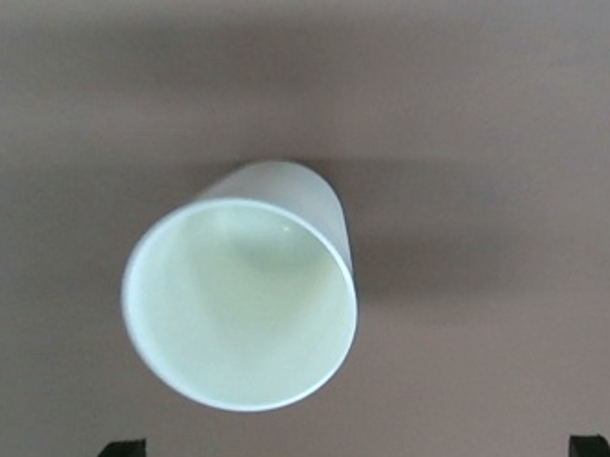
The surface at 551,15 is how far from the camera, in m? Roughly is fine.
Around 0.26m
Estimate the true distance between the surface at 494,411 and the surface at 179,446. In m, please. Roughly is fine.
Around 0.15m
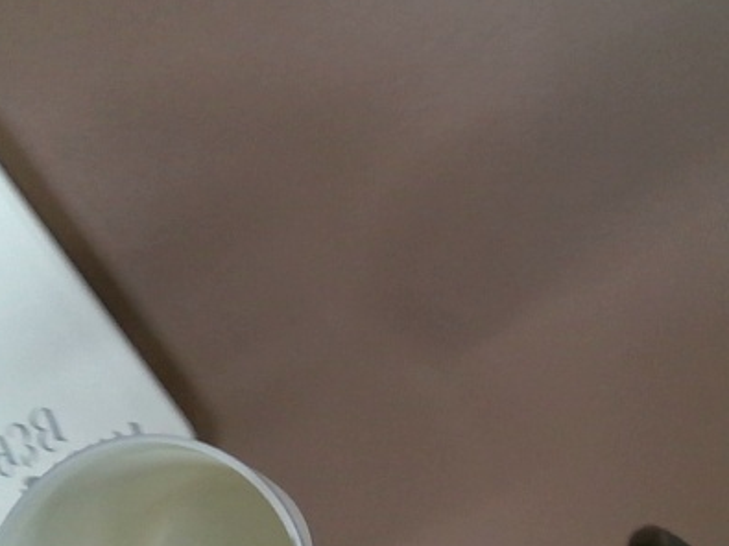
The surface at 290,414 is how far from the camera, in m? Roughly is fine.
Around 0.35m
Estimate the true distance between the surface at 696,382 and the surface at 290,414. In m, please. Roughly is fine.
Around 0.20m
